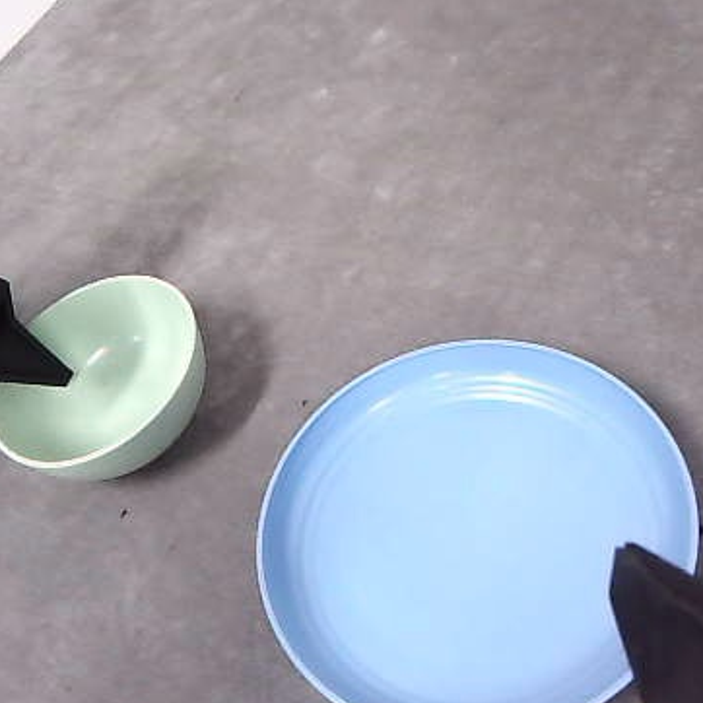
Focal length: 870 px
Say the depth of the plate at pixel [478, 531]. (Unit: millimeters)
I'd estimate 416 mm.

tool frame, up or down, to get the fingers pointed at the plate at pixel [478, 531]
You'd move down.

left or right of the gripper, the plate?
Right, no doubt.

